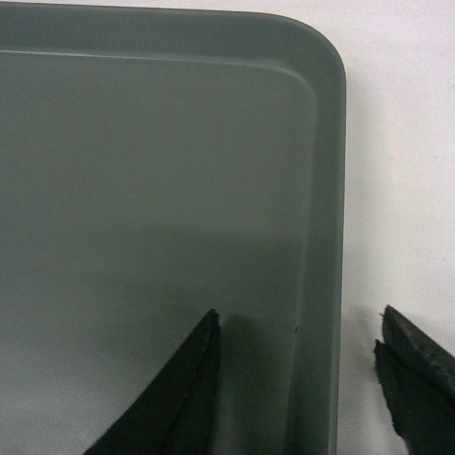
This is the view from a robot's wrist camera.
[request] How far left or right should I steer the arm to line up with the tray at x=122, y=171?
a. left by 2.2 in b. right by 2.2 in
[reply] a. left by 2.2 in
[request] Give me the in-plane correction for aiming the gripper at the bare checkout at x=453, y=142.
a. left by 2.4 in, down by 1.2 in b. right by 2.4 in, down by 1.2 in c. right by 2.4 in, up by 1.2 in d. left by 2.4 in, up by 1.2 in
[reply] c. right by 2.4 in, up by 1.2 in
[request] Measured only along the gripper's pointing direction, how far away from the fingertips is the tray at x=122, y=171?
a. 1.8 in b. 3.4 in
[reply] a. 1.8 in
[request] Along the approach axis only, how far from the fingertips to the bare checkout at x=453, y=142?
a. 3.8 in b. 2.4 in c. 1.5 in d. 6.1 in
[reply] b. 2.4 in
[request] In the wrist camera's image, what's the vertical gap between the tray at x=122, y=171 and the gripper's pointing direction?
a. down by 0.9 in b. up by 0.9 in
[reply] b. up by 0.9 in
